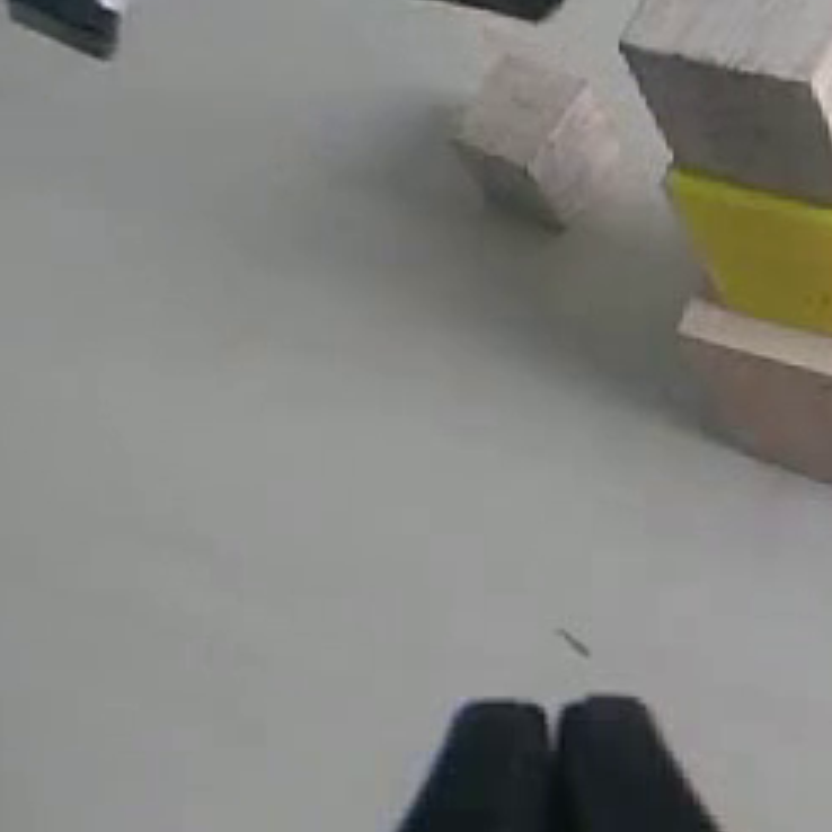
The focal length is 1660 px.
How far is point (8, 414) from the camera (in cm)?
64.6
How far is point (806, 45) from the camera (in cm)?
34.4
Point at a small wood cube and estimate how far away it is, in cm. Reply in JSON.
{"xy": [789, 35], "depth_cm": 34.7}
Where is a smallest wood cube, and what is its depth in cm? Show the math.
Pixel: (532, 136)
Opposite edges: (474, 99), (601, 184)
Size in pixels = √((601 − 474)² + (184 − 99)²) = 153 px
Real size ≈ 5.4 cm
Depth = focal length × real size ÷ size in pixels = 1660 × 5.4 ÷ 153 = 58.6 cm
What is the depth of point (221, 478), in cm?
59.3
